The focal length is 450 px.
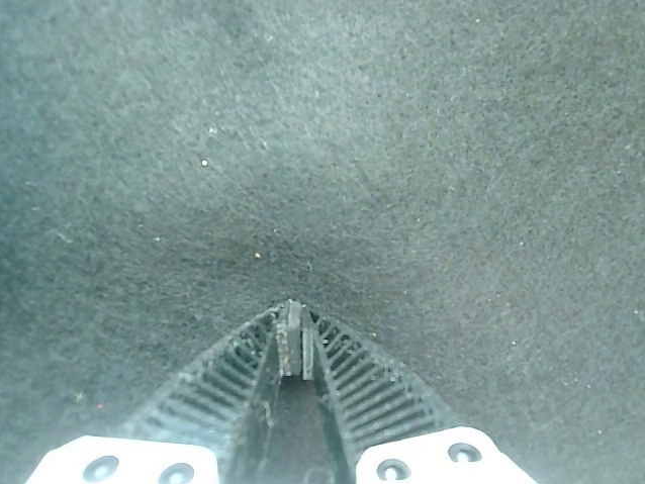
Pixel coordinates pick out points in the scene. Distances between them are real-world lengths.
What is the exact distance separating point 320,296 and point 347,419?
0.136 ft

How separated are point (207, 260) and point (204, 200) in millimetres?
17

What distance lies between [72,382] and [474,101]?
13.5cm

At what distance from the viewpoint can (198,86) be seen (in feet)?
0.416

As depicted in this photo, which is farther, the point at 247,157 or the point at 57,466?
the point at 247,157

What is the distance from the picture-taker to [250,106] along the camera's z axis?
127mm

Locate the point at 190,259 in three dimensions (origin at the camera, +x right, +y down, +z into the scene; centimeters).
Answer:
(-3.8, 0.5, 13.1)

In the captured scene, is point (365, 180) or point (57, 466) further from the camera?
point (365, 180)

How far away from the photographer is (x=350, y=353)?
0.378 feet

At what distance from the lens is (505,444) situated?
13.6cm

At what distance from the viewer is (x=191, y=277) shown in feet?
0.431

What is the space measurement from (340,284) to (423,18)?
0.072m

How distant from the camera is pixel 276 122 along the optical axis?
12.8 centimetres

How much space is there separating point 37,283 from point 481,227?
12.3cm

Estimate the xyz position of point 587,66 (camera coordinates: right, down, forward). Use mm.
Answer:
(66, -44, 112)

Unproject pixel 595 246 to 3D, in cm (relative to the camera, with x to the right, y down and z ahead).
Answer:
(7.0, 0.1, 11.6)

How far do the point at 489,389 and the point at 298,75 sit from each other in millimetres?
107

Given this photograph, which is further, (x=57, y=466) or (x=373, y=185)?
(x=373, y=185)

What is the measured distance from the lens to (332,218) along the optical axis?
130mm

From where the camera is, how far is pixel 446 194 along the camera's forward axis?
0.396 ft

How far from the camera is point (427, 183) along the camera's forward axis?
12.5 cm
